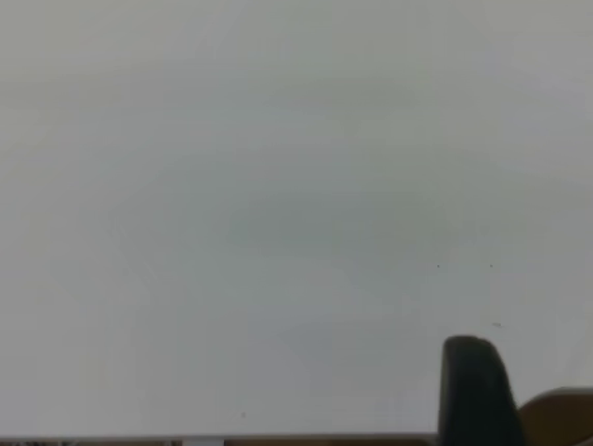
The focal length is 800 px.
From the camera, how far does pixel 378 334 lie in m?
0.474

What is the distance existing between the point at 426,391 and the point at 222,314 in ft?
0.419

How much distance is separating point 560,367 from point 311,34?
10.81 inches

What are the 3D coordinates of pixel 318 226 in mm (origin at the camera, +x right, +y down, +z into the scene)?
(14, 2, 503)

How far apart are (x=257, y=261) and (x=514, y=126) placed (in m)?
0.191

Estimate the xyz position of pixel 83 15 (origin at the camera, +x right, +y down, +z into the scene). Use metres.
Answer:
(-0.148, -0.145, 0.573)

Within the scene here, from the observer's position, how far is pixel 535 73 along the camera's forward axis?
1.766 feet

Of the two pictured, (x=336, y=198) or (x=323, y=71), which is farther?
(x=323, y=71)

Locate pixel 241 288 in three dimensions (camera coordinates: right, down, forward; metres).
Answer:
(-0.033, 0.039, 0.490)

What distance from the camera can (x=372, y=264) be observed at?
492 millimetres

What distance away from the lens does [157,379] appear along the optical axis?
0.471 meters

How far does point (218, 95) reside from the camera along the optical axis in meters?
0.544

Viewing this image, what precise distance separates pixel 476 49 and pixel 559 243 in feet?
0.488

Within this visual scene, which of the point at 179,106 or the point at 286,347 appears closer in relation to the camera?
the point at 286,347

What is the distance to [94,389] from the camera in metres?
0.471

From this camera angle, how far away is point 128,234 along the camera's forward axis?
50.8 cm

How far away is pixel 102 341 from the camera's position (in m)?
0.482

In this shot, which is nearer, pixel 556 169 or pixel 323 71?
pixel 556 169

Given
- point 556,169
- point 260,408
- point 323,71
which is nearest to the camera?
point 260,408

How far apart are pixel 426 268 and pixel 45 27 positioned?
31.1 cm

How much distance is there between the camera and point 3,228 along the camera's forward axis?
51.4cm

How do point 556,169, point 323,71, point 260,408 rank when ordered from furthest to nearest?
point 323,71
point 556,169
point 260,408

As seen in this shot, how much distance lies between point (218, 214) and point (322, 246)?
0.226ft
